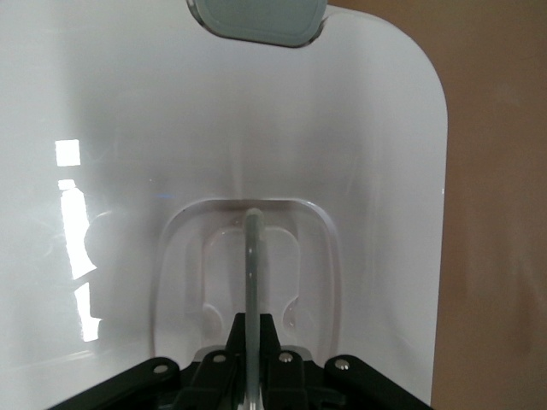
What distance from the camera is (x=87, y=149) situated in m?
0.165

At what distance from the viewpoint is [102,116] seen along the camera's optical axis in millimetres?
166

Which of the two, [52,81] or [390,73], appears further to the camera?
[390,73]

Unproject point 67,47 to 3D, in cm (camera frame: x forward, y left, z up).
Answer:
(15.4, 9.8, 7.6)

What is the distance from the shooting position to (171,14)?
16.6 centimetres

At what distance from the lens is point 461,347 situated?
42.7cm

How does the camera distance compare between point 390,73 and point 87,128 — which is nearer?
point 87,128

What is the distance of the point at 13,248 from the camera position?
15.1cm

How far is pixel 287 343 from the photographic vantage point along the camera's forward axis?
204 millimetres

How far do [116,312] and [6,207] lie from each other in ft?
0.233

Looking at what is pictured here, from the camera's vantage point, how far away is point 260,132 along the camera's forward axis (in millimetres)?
190

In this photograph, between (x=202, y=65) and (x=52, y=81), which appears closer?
(x=52, y=81)

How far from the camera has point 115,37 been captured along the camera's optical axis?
6.34 inches

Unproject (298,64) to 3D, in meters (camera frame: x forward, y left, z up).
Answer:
(0.188, -0.013, 0.082)

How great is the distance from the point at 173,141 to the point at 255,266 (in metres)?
0.080

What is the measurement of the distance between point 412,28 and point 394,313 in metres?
0.365

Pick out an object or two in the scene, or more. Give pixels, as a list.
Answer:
- clear handle (253, 256)

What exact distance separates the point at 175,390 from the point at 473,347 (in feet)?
1.494
